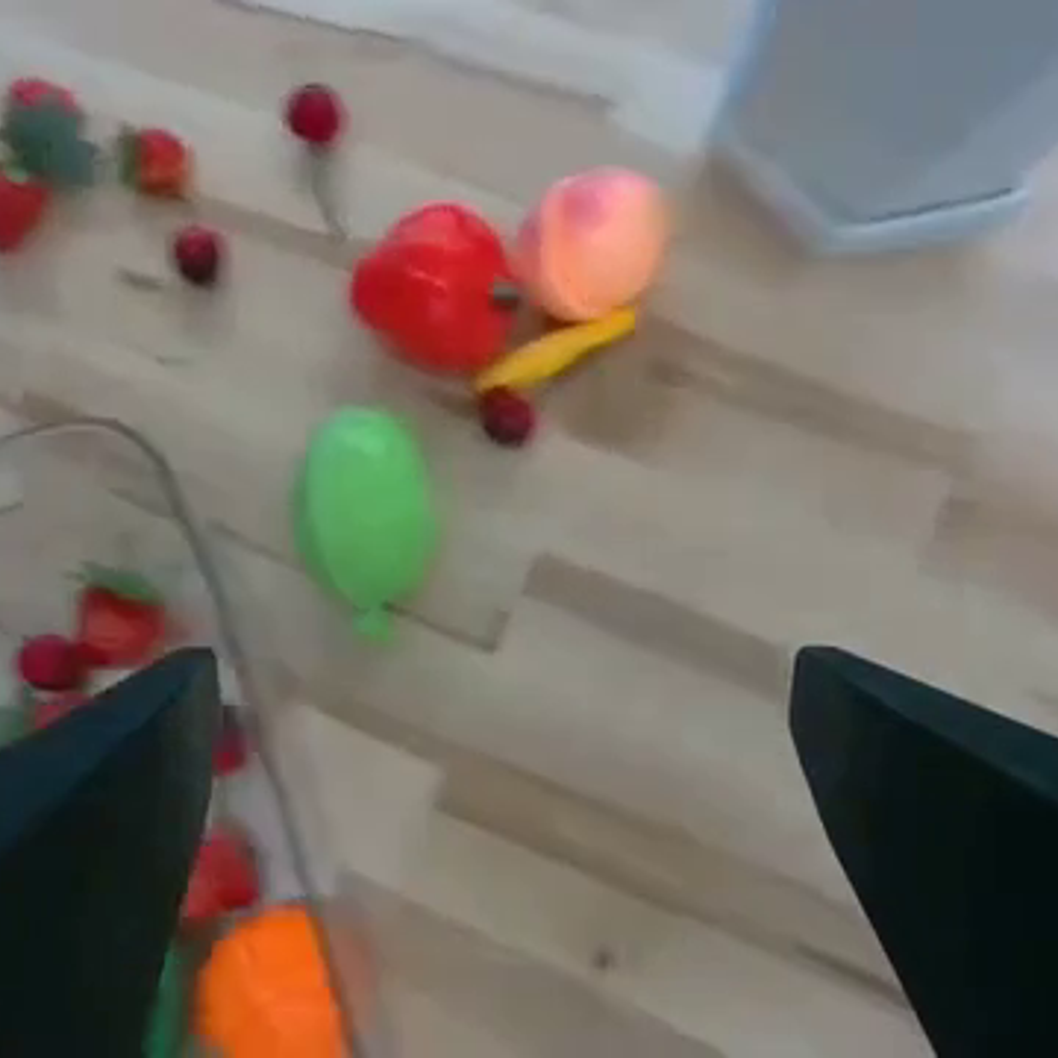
To keep the round green pebbled plastic fruit seen at (365, 495) in view, which half of the photo should you cover, the left or right?
Right
To shift the view from the red fruit seen at (7, 201) toward the round green pebbled plastic fruit seen at (365, 495), should the camera pan left or right?
Right
